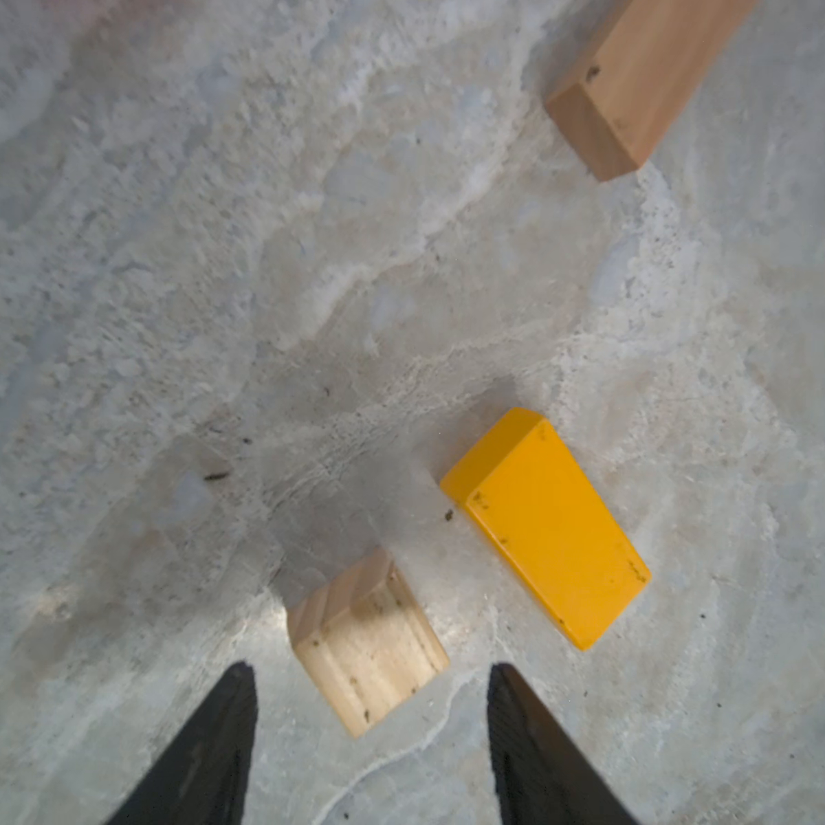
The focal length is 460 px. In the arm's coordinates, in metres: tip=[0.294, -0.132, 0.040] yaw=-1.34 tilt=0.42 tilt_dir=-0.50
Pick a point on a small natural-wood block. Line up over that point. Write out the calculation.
Small natural-wood block: at (367, 641)
Spot straight below the gripper: (360, 645)
Error right in the image ≈ 0.001 m
Error up in the image ≈ 0.001 m
Image right, in the arm's axes = (cos(yaw), sin(yaw)) = (cos(-1.34), sin(-1.34)) = (0.229, -0.973)
Image up, in the arm's axes = (-sin(yaw), cos(yaw)) = (0.973, 0.229)
Move = error right × image right + error up × image up = 0.001 × (0.229, -0.973) + 0.001 × (0.973, 0.229) = (0.001, -0.001) m
Goal = tip + move = (0.294, -0.132) + (0.001, -0.001) = (0.295, -0.133) m
Length of the move = √(0.001² + (-0.001)²) = 0.001 m
Lined up to begin with (within 0.02 m)? 0.001 < 0.02, so yes
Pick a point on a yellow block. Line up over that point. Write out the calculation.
Yellow block: at (544, 525)
Spot straight below the gripper: (360, 645)
Error right in the image ≈ 0.047 m
Error up in the image ≈ 0.022 m
Image right, in the arm's axes = (cos(yaw), sin(yaw)) = (cos(-1.34), sin(-1.34)) = (0.229, -0.973)
Image up, in the arm's axes = (-sin(yaw), cos(yaw)) = (0.973, 0.229)
Move = error right × image right + error up × image up = 0.047 × (0.229, -0.973) + 0.022 × (0.973, 0.229) = (0.032, -0.041) m
Goal = tip + move = (0.294, -0.132) + (0.032, -0.041) = (0.326, -0.173) m
Length of the move = √(0.032² + (-0.041)²) = 0.052 m
Lined up to begin with (within 0.02 m)? 0.052 ≥ 0.02, so no
